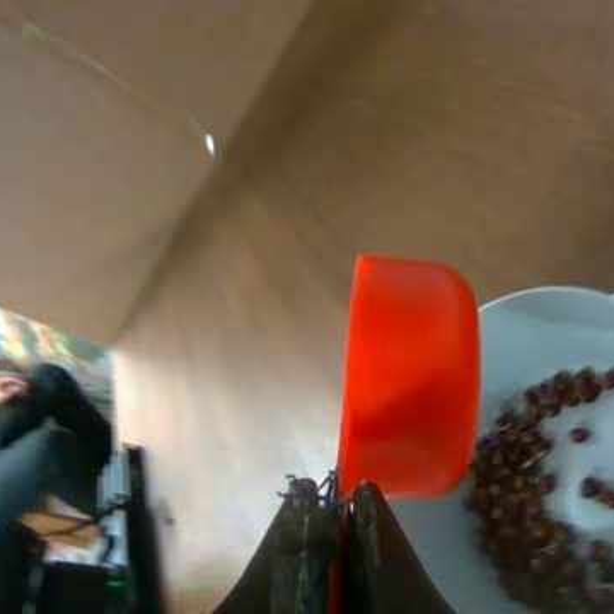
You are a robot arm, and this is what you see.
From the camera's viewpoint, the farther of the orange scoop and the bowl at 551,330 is the bowl.
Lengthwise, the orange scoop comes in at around 5.0 cm.
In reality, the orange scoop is 2.7 cm wide.
